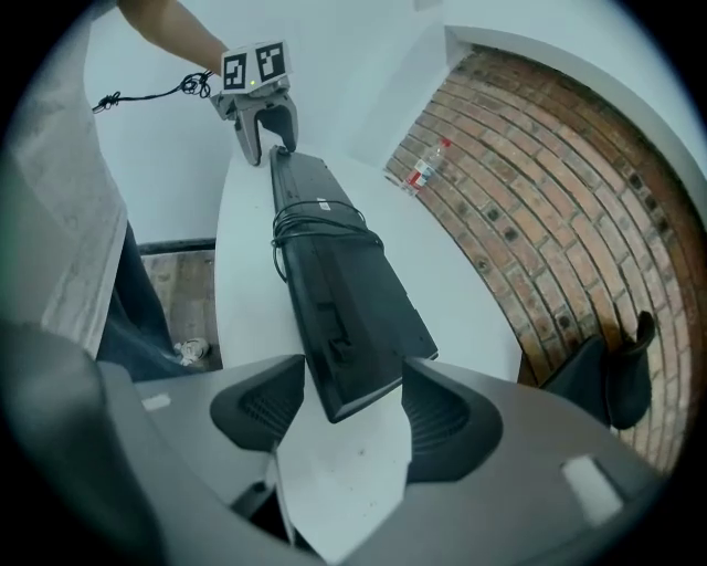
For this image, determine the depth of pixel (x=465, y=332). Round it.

9 inches

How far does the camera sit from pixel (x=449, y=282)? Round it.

12 inches

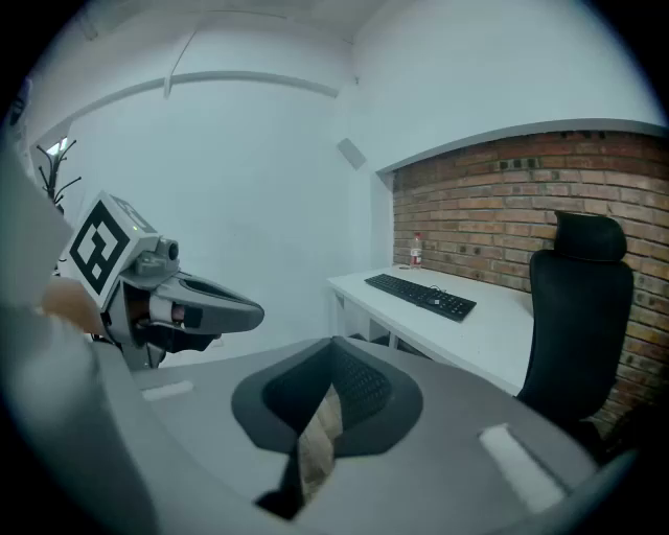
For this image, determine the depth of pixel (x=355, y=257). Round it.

47 inches

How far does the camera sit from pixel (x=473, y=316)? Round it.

14 inches

